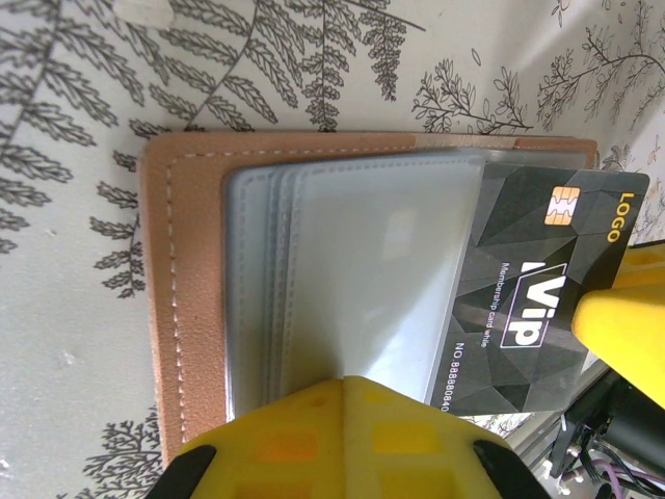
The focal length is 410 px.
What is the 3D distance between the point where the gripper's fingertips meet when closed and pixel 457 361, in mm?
45

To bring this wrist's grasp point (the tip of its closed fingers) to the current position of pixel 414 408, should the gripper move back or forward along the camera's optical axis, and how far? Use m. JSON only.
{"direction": "back", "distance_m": 0.019}

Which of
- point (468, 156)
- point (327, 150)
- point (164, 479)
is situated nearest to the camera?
point (164, 479)

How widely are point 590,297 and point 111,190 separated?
12.9cm

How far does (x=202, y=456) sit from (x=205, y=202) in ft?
0.129

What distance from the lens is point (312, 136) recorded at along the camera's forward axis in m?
0.075

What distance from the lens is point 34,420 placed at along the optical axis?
0.207 feet

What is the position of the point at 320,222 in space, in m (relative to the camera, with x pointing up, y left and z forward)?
(0.005, 0.003, 0.077)

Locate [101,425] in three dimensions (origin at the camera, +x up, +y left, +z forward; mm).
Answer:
(-31, 41, 71)

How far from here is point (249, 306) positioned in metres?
0.075

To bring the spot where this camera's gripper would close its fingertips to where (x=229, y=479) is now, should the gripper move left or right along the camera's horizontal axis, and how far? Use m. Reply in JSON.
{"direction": "left", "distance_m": 0.017}

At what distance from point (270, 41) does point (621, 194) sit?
0.106 meters

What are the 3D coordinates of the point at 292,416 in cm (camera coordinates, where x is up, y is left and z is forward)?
(-3.0, 0.8, 7.3)

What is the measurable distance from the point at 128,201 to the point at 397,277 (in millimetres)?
59

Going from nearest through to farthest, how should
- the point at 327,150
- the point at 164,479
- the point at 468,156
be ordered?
the point at 164,479
the point at 327,150
the point at 468,156

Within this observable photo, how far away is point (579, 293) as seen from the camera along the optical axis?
0.127 metres

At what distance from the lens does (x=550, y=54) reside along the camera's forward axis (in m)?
0.122

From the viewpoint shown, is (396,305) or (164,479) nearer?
(164,479)

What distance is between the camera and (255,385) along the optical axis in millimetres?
83

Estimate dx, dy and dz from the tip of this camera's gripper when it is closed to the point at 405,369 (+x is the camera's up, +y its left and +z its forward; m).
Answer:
(0.002, -0.017, 0.017)

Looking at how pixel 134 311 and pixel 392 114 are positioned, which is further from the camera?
pixel 392 114

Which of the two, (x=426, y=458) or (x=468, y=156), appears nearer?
(x=426, y=458)

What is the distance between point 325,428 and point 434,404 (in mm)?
69

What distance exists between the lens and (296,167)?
0.235 feet

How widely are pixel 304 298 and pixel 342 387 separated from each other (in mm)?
21

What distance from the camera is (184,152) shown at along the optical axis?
0.062m

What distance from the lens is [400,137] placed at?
8.9 cm
